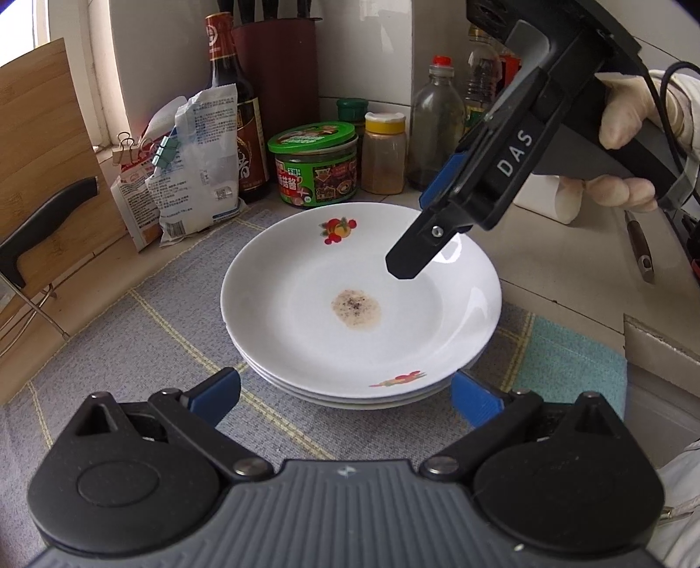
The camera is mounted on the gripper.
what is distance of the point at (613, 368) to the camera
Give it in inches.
7
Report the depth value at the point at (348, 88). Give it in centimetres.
39
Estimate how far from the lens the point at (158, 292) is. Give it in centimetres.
27
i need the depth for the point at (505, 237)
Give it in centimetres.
32
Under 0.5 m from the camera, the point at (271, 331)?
yes
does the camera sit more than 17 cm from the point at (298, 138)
yes
